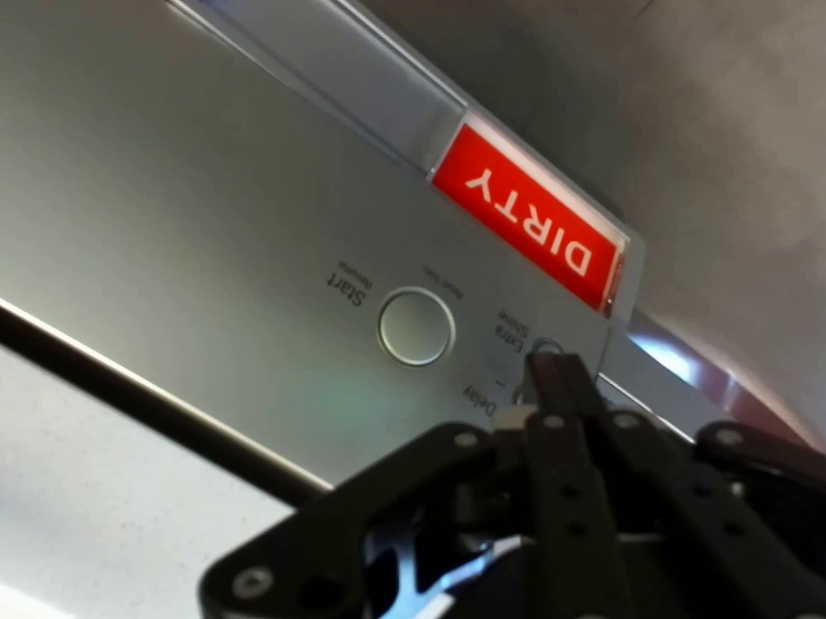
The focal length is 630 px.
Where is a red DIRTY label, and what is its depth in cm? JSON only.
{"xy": [483, 181], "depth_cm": 21.4}
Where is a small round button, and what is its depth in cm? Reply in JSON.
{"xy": [415, 319], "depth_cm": 17.4}
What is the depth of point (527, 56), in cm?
82.8
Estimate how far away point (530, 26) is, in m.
0.80
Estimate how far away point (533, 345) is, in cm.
18.9
